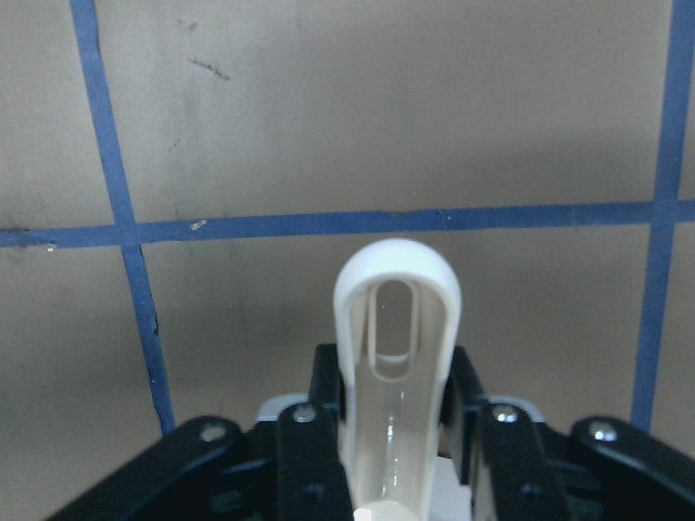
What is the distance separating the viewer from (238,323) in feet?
0.787

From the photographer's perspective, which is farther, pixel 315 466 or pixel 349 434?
pixel 349 434

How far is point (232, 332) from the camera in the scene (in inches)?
9.50

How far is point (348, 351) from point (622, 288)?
0.148m

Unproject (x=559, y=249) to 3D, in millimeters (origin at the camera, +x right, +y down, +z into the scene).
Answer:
(90, -4, 217)

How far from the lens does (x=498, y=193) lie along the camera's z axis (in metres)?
0.214

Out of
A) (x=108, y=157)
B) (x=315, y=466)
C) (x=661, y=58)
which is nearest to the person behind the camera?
(x=315, y=466)

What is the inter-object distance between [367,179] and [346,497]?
6.14 inches

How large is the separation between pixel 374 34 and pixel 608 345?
0.557ft

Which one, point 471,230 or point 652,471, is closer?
point 652,471

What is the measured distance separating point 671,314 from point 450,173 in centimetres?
11.6

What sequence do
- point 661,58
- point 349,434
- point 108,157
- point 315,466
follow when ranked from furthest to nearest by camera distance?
point 108,157
point 661,58
point 349,434
point 315,466

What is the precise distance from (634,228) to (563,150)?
0.046m

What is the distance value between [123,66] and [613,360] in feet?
0.829

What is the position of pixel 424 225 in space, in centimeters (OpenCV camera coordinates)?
(3.2, -1.5, 22.1)

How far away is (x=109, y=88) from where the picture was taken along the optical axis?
0.220 metres

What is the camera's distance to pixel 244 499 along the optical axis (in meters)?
0.103

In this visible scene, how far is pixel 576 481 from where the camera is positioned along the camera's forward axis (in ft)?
0.336

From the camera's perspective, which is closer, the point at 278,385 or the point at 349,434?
the point at 349,434

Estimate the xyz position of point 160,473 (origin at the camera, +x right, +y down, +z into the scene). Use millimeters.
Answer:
(-34, 38, 89)

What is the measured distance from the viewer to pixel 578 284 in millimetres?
220

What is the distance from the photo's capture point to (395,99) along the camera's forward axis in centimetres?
20.9

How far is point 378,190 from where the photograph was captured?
21.9cm
